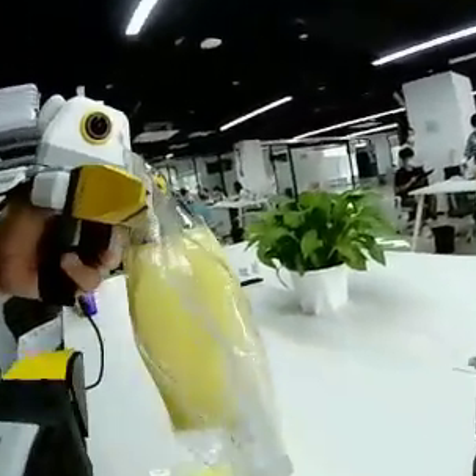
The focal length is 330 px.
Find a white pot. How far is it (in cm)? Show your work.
Position in the image: (322, 289)
Edges: (297, 295), (347, 287)
Span in the image = √((347 − 297)² + (295 − 287)²) = 51 px
True span ≈ 12.9 cm
Distance = focal length × true span ÷ span in the image = 330 × 12.9 ÷ 51 = 83.5 cm
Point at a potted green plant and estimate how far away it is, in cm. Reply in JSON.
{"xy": [316, 234], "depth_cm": 74.0}
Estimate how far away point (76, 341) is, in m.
0.807
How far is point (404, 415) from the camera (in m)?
0.394
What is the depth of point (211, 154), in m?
5.850
